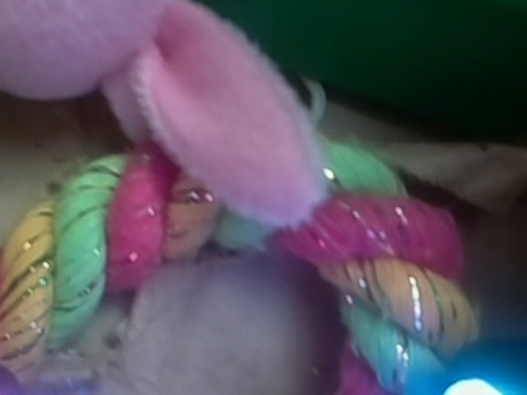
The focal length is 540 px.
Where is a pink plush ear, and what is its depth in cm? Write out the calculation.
Location: (216, 103)
Opposite edges: (182, 166), (277, 71)
Span in the image = sqrt((277 - 182)^2 + (166 - 71)^2) = 134 px
Real span: about 1.5 cm
Depth = focal length * real span / span in the image = 540 * 1.5 / 134 = 6.0 cm
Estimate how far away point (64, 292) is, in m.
0.064
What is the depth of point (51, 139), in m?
0.082
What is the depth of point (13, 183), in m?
0.080
